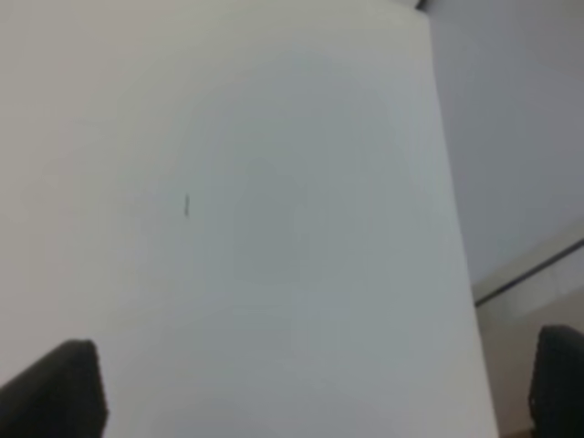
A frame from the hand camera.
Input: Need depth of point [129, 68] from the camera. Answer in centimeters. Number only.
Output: 54.8
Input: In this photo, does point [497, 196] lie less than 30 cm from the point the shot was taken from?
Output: No
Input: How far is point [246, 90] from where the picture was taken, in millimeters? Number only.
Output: 578
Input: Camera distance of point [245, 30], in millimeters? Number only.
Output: 625
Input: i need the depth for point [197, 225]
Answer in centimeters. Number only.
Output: 47.8
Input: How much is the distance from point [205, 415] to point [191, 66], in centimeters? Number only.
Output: 35.2
